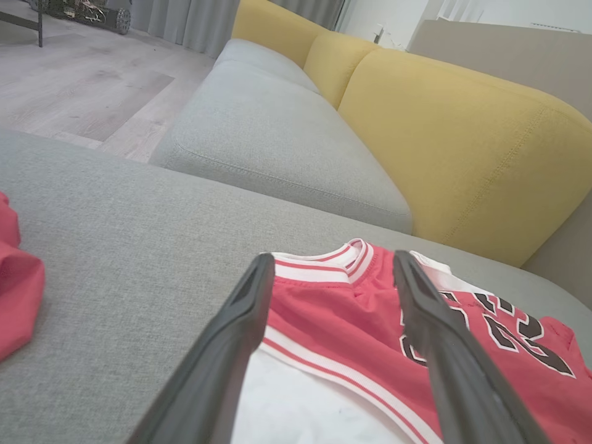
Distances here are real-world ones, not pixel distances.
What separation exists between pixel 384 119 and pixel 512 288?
0.76 metres

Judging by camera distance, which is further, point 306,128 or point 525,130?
point 306,128

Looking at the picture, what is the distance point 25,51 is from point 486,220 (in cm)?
215.6

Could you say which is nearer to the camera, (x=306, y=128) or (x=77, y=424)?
(x=77, y=424)

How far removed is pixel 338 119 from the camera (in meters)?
1.13

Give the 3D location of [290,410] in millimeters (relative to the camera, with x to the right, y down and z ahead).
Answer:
(-3, 113, 175)

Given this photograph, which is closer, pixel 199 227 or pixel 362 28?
pixel 199 227

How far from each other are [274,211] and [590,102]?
87.4cm

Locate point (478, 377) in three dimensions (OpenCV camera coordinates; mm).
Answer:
(39, 33, 58)

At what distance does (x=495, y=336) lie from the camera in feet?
0.72

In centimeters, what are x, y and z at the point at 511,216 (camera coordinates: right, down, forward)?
(47.4, -1.4, 61.1)

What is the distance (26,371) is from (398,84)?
1.12 metres

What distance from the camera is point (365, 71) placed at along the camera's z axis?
1.31 meters

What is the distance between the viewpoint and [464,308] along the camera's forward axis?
0.24 m

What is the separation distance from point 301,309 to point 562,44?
1.12 metres

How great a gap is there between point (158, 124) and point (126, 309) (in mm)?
1388

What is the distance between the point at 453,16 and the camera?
1503 mm

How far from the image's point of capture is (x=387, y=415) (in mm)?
181

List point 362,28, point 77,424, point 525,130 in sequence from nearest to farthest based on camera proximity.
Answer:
point 77,424 → point 525,130 → point 362,28

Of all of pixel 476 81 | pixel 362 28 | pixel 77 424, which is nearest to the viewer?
pixel 77 424

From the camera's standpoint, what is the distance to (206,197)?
0.36m

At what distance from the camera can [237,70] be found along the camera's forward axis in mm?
1177

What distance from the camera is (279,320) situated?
0.710 feet
